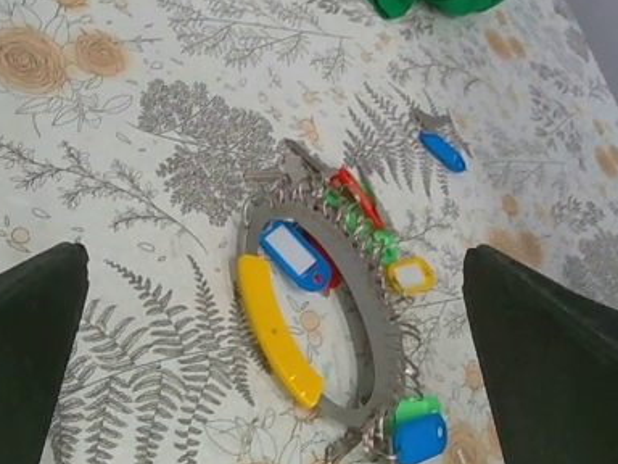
For my lab report, what is the width of the blue key near (420, 440)? Tell me briefly.
It's about 21 mm across.
What is the distance between the camera and the blue key near (420, 440)? Tell me briefly.
330 mm.
